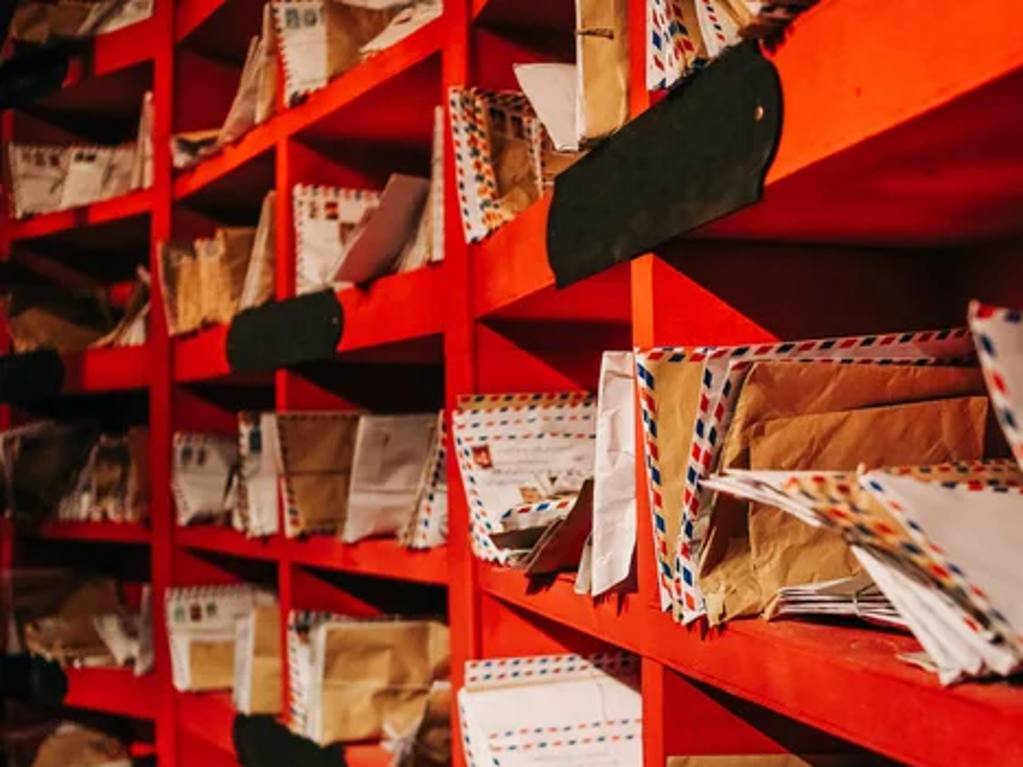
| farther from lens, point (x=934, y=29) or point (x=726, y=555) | Point (x=726, y=555). |
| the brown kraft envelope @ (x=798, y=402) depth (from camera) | 1.057 metres. |
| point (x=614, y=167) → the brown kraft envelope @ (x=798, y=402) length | 0.241 metres. |
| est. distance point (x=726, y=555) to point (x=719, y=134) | 0.254 metres. |
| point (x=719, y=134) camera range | 1.065 metres. |
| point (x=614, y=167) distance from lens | 1.200 metres. |
